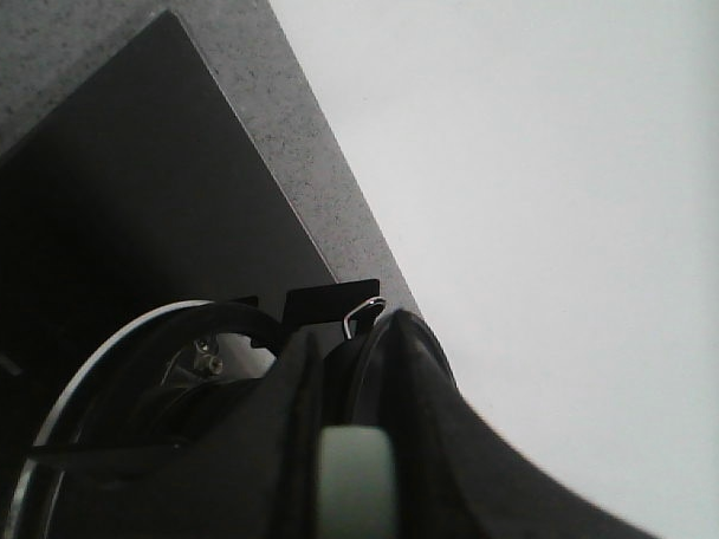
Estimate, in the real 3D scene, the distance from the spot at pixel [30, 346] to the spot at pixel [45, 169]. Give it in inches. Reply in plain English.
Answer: The vector from the spot at pixel [30, 346] to the spot at pixel [45, 169] has a length of 2.4 inches.
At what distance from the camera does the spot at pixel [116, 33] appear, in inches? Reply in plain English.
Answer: Measured from the camera, the spot at pixel [116, 33] is 9.6 inches away.
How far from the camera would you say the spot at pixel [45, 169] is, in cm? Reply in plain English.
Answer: The camera is separated from the spot at pixel [45, 169] by 20.1 centimeters.
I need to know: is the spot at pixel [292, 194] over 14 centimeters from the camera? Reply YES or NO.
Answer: YES
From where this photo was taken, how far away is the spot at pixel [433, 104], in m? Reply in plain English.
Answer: The range from the camera to the spot at pixel [433, 104] is 0.388 meters.
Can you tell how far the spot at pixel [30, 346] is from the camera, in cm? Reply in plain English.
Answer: Along the camera's viewing axis, the spot at pixel [30, 346] is 18.7 centimeters out.
